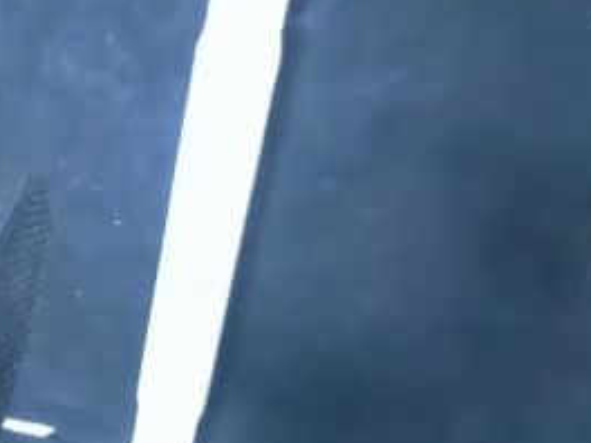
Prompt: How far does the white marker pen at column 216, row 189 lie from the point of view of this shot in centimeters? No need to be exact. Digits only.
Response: 17

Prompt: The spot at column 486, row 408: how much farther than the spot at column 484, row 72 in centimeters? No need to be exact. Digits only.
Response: 4

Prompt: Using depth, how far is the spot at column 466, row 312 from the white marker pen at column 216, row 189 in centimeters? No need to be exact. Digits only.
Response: 7

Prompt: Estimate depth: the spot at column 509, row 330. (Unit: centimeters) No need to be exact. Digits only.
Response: 18

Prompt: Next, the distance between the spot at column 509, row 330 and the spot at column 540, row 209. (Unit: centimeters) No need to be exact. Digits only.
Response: 3

